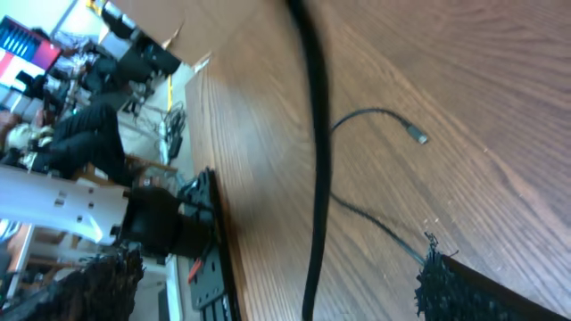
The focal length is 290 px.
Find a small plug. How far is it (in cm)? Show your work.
Location: (415, 133)
Opposite edges: (408, 125), (425, 142)
Apparent size = √((425 - 408)² + (142 - 125)²) = 24 px
Real size ≈ 3.0 cm
Depth = focal length × real size / apparent size = 290 × 3.0 / 24 = 36.2 cm
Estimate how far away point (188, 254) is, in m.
0.437
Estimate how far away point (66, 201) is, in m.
0.321
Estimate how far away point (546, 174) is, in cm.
26.0
